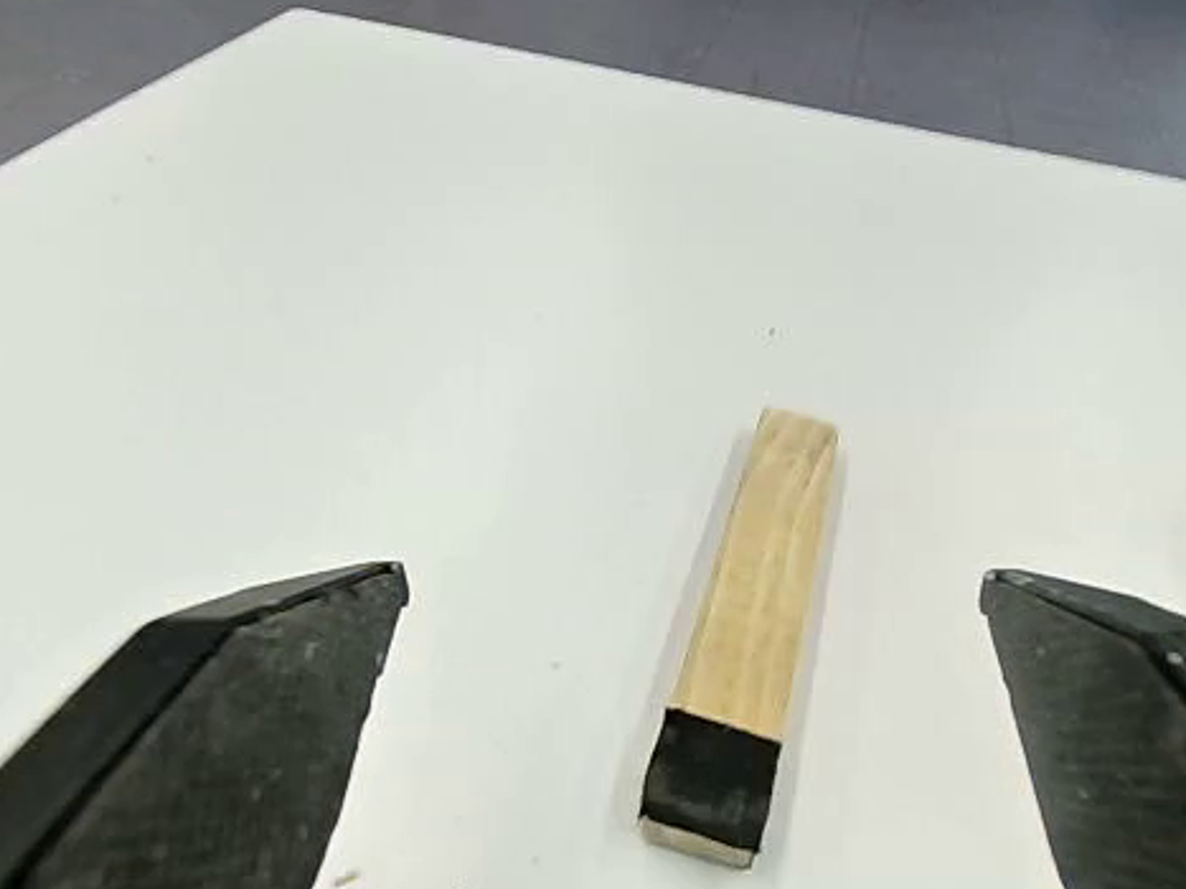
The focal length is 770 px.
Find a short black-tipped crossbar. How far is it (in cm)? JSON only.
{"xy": [747, 628], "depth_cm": 17.0}
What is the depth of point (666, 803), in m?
0.14
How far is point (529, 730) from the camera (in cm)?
16.3
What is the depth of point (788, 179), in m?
0.34
